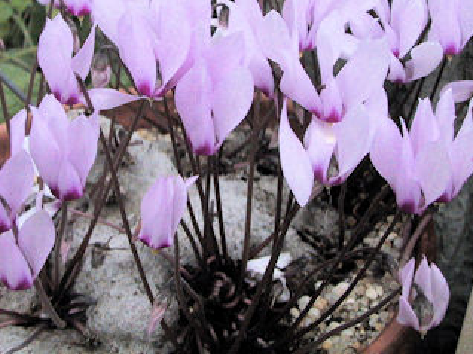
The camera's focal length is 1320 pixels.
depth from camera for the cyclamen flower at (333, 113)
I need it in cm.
Around 44 cm

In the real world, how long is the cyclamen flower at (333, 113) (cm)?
Around 6 cm

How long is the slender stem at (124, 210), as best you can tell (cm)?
Around 11 cm

